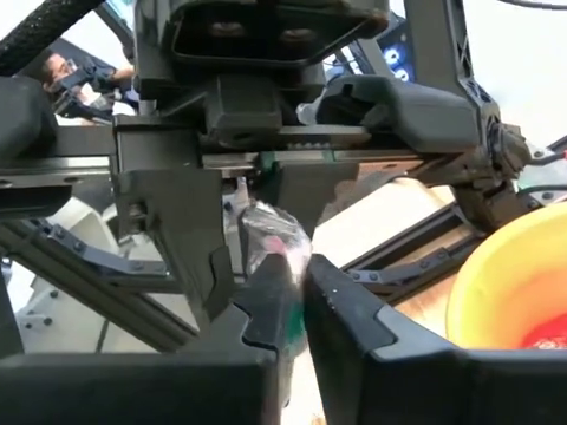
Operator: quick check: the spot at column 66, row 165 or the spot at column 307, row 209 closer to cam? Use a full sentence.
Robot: When the spot at column 66, row 165 and the spot at column 307, row 209 are compared by distance to the camera, the closer is the spot at column 66, row 165.
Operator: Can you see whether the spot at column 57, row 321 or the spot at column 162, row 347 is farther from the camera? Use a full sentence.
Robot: Of the pair the spot at column 57, row 321 and the spot at column 162, row 347, the one farther out is the spot at column 57, row 321.
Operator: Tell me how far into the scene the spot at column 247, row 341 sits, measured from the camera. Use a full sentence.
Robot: The distance between the lens and the spot at column 247, row 341 is 6.1 cm.
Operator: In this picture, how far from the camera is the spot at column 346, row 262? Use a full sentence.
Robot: The depth of the spot at column 346, row 262 is 51.5 cm.
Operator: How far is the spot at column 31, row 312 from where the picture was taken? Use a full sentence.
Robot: The picture puts the spot at column 31, row 312 at a depth of 339.2 cm.
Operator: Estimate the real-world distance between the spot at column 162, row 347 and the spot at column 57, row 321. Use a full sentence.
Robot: The distance separating the spot at column 162, row 347 and the spot at column 57, row 321 is roughly 317.8 cm.
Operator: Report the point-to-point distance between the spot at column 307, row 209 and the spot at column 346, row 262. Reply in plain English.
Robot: Straight-line distance, the spot at column 307, row 209 to the spot at column 346, row 262: 38.4 cm.
